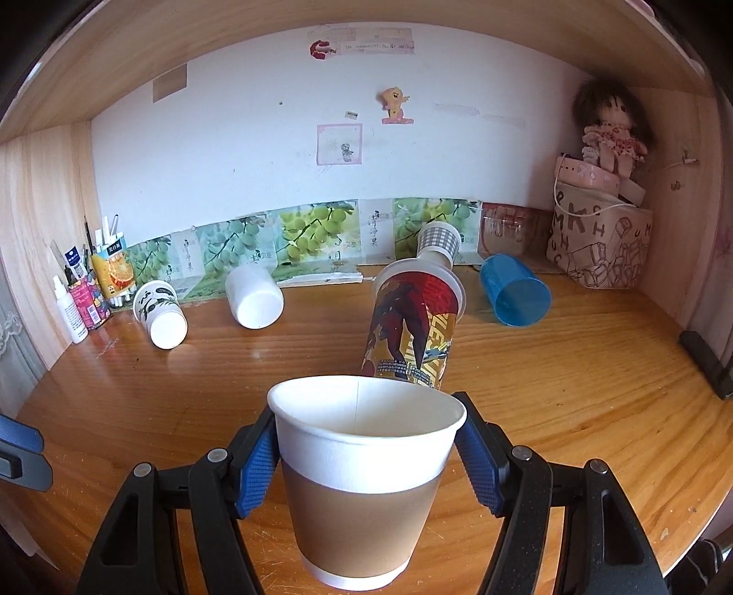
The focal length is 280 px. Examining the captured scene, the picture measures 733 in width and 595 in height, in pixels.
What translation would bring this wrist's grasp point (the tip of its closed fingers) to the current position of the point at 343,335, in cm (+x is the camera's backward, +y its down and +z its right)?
(-17.2, -2.3, -3.0)

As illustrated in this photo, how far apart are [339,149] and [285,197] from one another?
11.9 centimetres

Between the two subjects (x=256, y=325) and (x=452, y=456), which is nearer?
(x=452, y=456)

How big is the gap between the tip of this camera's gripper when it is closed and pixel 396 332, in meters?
0.07

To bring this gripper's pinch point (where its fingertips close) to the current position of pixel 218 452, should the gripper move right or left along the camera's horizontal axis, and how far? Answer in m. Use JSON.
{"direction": "left", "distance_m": 0.049}

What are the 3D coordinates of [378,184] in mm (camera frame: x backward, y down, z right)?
(-420, -225, 13)

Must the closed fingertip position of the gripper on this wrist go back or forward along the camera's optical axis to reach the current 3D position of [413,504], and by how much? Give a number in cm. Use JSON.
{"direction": "back", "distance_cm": 5.1}

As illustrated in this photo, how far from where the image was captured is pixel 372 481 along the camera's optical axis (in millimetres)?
71

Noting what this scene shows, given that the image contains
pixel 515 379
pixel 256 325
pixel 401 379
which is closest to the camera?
pixel 401 379

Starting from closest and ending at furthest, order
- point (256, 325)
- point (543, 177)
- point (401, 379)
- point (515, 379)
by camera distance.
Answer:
point (401, 379) → point (515, 379) → point (256, 325) → point (543, 177)

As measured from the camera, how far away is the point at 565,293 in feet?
1.20

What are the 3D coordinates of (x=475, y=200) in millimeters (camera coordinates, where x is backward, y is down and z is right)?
(-435, -215, 183)

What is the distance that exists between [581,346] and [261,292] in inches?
14.55

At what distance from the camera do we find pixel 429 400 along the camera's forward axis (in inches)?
4.56

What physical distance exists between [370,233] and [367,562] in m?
0.46

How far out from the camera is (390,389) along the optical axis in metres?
0.12

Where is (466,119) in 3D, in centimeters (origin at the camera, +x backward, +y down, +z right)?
(-35.5, -33.4, 15.7)

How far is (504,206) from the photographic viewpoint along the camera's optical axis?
0.44 meters

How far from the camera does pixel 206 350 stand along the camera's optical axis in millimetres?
287

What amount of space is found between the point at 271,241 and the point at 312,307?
0.19 meters

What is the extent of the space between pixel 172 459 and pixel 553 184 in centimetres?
67.9

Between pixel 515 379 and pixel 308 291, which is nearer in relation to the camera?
pixel 515 379

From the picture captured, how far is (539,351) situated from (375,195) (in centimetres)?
34.0

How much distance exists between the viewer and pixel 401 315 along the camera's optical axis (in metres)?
0.20

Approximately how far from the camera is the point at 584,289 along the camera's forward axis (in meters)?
0.37

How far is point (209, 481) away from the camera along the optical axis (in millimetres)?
60
